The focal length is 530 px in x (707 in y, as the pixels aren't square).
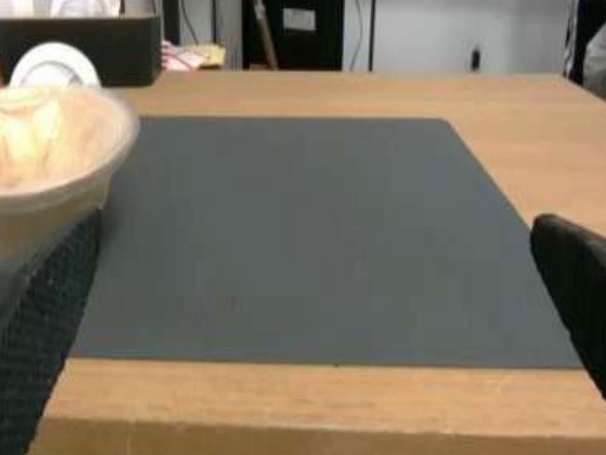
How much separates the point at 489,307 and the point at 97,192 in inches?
9.72

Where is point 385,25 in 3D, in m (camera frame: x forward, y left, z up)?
(2.836, -0.441, 0.819)

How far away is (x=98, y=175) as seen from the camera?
11.94 inches

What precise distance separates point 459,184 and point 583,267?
1.201 feet

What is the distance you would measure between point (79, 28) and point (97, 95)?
0.34 metres

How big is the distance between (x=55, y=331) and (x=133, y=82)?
704mm

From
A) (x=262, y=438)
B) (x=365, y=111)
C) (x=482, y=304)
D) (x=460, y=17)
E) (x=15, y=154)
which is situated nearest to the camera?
(x=262, y=438)

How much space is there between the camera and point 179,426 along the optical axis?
23.9 centimetres

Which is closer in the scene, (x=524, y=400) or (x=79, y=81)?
(x=524, y=400)

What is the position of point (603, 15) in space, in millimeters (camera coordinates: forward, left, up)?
(2112, -1184, 630)

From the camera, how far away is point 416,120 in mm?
613

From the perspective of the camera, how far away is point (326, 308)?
1.030 feet

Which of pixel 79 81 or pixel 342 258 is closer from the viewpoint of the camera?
pixel 342 258

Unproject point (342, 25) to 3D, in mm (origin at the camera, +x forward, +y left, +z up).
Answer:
(2716, -200, 788)

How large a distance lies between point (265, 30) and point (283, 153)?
2.31 meters

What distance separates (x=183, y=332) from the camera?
292mm

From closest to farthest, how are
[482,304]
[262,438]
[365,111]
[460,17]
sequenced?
[262,438] → [482,304] → [365,111] → [460,17]

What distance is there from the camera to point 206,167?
19.23 inches

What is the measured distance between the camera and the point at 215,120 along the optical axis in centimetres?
60.8

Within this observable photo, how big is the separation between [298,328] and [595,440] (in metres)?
0.15

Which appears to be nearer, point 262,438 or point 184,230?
point 262,438

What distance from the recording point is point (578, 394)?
0.26 metres

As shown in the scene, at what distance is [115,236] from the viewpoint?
380 millimetres
